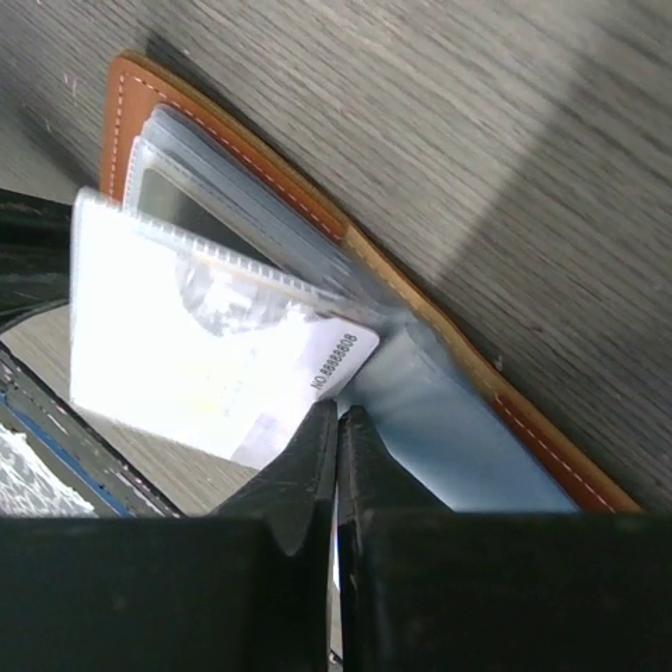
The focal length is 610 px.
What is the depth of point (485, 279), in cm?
10.9
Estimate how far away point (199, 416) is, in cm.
16.0
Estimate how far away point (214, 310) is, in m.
0.127
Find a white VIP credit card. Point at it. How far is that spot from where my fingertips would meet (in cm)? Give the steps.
Where the fingertips would meet: at (336, 417), depth ≈ 14.9 cm
White VIP credit card: at (213, 343), depth ≈ 13.6 cm
Ahead = object depth - fingertip depth = 13.6 - 14.9 = -1.3 cm
Right of the fingertips ≈ -2.7 cm
Down from the fingertips ≈ -1.8 cm
Distance = √(ahead² + right² + down²) = √((-1.3)² + (-2.7)² + (-1.8)²) = 3.5 cm
